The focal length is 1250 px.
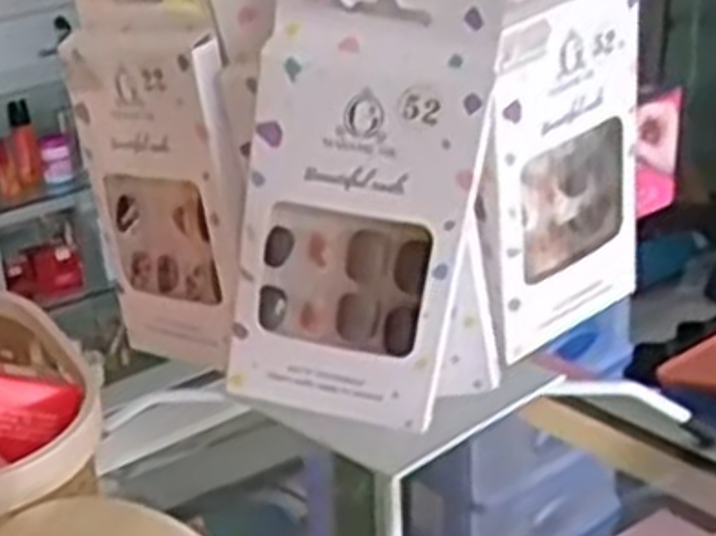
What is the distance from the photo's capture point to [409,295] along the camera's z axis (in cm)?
40.4

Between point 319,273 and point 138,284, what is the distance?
0.291ft

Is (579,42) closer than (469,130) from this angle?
No

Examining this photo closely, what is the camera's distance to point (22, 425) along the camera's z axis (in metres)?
0.423

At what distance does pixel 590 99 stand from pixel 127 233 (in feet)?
0.544

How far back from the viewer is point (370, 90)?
1.245 feet

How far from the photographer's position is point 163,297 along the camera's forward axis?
45.3 cm

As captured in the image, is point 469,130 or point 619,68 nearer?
point 469,130

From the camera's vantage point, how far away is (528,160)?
16.96 inches

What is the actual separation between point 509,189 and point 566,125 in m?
0.030

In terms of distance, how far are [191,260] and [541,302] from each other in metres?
0.122

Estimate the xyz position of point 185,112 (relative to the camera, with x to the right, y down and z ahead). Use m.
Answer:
(-0.056, -0.050, 0.408)

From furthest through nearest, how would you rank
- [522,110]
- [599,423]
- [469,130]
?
[599,423] → [522,110] → [469,130]

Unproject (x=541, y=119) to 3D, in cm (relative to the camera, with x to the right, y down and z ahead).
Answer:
(5.7, -4.7, 42.8)

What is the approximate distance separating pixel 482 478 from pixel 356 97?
41.5 centimetres

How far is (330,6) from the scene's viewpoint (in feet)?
1.241

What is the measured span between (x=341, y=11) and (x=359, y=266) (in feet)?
0.260

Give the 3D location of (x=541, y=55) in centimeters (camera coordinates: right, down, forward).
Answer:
(5.6, -6.6, 41.9)

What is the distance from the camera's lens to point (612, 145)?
18.01 inches

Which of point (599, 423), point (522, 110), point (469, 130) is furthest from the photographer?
point (599, 423)

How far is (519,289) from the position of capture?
44.4 centimetres

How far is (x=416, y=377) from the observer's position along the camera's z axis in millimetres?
412
